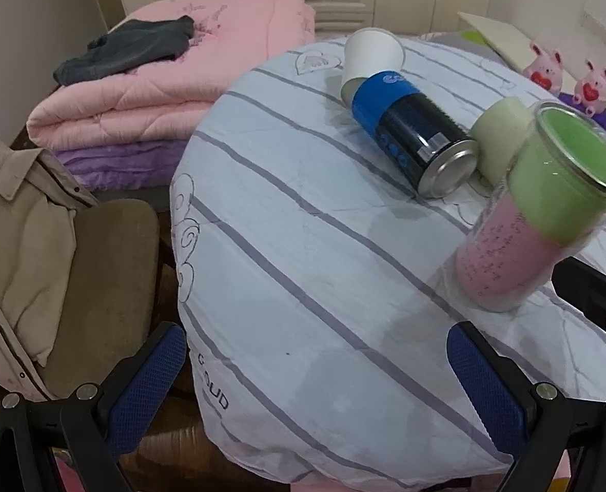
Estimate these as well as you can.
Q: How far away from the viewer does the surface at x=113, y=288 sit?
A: 524 millimeters
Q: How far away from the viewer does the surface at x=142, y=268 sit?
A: 541 millimeters
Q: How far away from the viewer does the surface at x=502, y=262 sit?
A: 156 millimeters
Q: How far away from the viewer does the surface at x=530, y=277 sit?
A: 148 millimeters
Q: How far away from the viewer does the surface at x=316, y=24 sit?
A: 1606 millimeters
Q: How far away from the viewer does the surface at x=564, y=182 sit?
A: 100 millimeters
